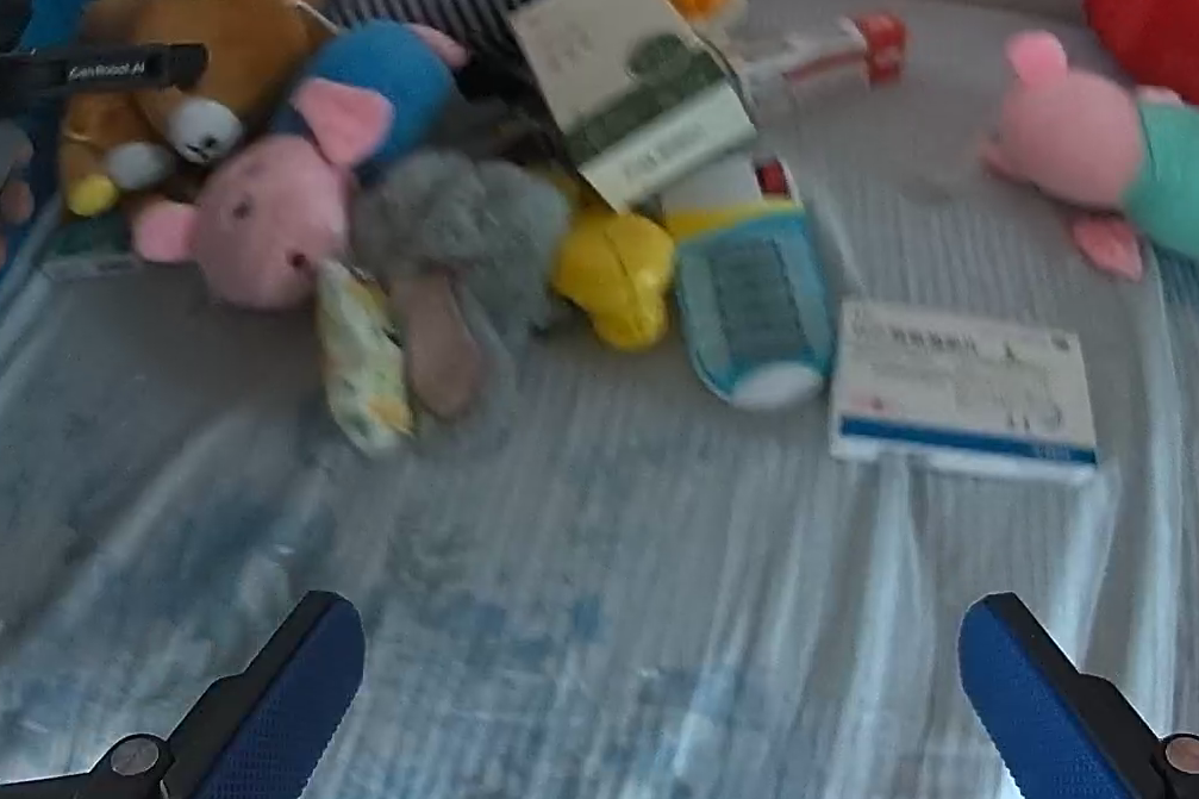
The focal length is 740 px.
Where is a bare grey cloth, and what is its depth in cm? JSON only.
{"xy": [619, 525], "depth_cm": 29.6}
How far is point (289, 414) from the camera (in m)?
0.332
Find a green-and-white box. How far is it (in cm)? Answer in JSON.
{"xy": [643, 97], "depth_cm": 30.7}
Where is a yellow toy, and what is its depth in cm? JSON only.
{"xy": [619, 275], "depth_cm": 30.6}
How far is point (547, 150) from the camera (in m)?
0.357
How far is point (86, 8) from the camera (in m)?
0.375
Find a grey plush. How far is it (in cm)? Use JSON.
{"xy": [464, 228], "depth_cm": 30.3}
